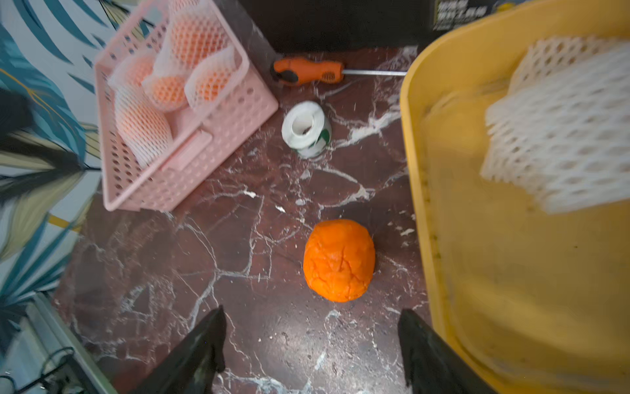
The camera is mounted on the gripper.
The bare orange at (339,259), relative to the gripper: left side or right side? right
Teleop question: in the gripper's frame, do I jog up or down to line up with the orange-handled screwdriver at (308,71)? up
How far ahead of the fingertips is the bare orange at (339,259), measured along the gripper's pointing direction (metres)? 0.069 m
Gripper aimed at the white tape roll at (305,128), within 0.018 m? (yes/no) no
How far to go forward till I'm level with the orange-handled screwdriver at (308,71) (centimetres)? 24.7 cm
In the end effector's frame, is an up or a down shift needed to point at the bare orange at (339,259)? down
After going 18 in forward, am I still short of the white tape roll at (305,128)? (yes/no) no
